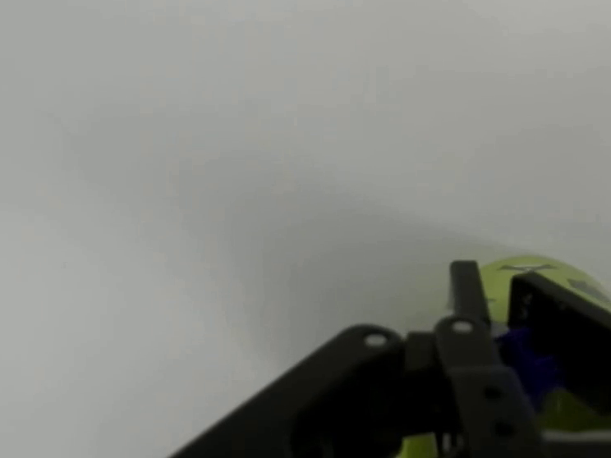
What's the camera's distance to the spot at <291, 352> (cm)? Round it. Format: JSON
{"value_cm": 29}
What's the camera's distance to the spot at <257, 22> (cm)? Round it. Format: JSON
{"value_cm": 27}
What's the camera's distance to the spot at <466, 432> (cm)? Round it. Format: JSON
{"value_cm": 9}
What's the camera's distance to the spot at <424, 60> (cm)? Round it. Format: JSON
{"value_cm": 25}
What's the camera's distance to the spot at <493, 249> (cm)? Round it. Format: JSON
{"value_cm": 25}
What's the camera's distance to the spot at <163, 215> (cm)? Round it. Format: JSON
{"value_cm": 30}
